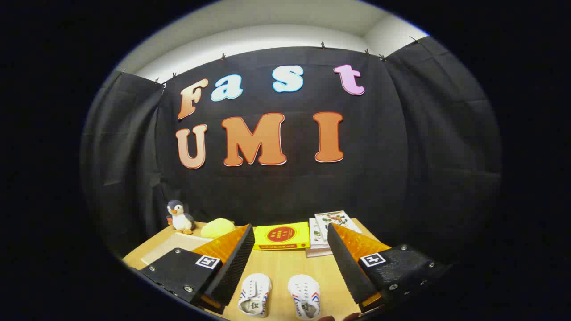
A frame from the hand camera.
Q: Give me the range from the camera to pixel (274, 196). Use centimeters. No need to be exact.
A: Around 80 centimeters.
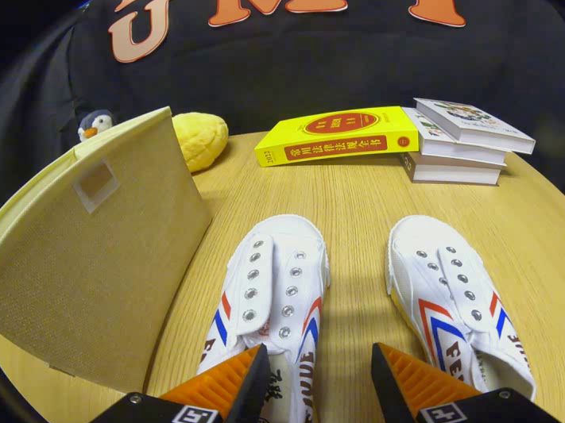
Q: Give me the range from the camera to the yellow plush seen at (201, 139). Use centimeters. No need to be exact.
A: Around 43 centimeters.
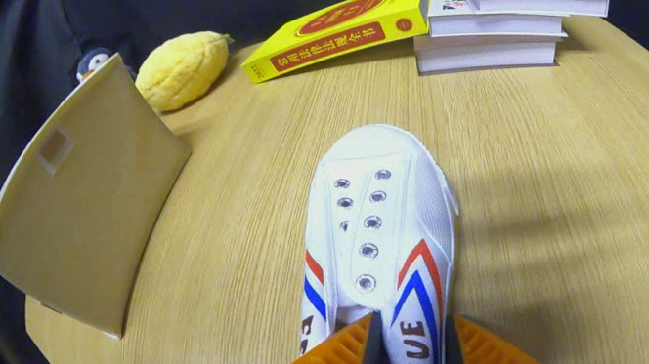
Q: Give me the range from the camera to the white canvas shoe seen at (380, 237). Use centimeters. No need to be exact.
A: Around 15 centimeters.
